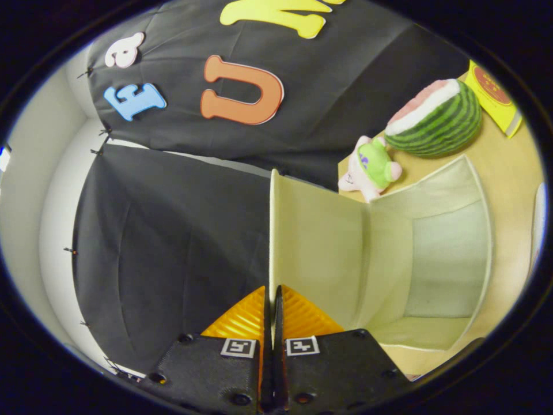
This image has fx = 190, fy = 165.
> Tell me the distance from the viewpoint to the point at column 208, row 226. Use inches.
33.8 in
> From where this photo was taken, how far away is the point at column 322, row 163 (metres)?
0.849 m
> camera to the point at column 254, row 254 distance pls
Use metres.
0.902 m
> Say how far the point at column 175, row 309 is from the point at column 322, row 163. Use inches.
44.7 in
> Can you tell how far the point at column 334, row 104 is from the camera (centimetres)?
49.5 cm
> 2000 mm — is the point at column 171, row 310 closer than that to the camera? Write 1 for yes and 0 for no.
1
